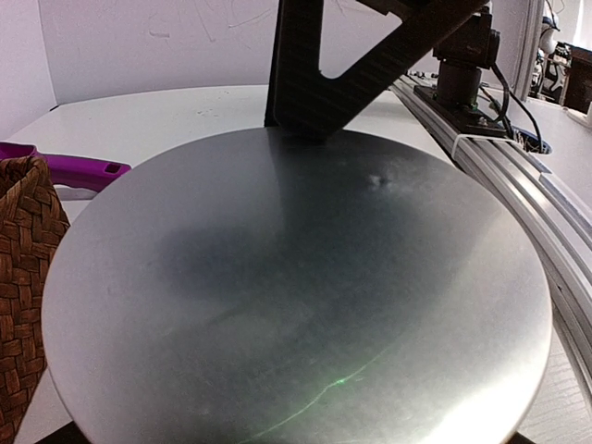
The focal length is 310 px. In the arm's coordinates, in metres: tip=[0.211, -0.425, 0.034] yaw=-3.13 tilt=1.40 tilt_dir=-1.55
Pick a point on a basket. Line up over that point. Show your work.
Basket: pixel (24, 277)
Where the gripper would land: (287, 403)
Gap right in the picture ~ -0.119 m
Gap up in the picture ~ 0.024 m
Picture right, in the arm's axes = (cos(yaw), sin(yaw)) = (cos(-3.13), sin(-3.13)) = (-1.000, -0.012)
Picture up, in the arm's axes = (-sin(yaw), cos(yaw)) = (0.012, -1.000)
Move = gap right * picture right + gap up * picture up = -0.119 * (-1.000, -0.012) + 0.024 * (0.012, -1.000) = (0.119, -0.023) m
Target = tip + move = (0.211, -0.425) + (0.119, -0.023) = (0.330, -0.448) m
Distance to move = sqrt(0.119**2 + (-0.023)**2) = 0.121 m
Lined up to begin with (within 0.02 m)? 0.121 >= 0.02, so no
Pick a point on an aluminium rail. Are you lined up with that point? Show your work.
Aluminium rail: pixel (518, 176)
Where the gripper would land: (287, 403)
Gap right in the picture ~ 0.218 m
Gap up in the picture ~ 0.174 m
Picture right, in the arm's axes = (cos(yaw), sin(yaw)) = (cos(-3.13), sin(-3.13)) = (-1.000, -0.012)
Picture up, in the arm's axes = (-sin(yaw), cos(yaw)) = (0.012, -1.000)
Move = gap right * picture right + gap up * picture up = 0.218 * (-1.000, -0.012) + 0.174 * (0.012, -1.000) = (-0.216, -0.177) m
Target = tip + move = (0.211, -0.425) + (-0.216, -0.177) = (-0.005, -0.602) m
Distance to move = sqrt((-0.216)**2 + (-0.177)**2) = 0.279 m
Lined up (within 0.02 m)? 0.279 >= 0.02, so no
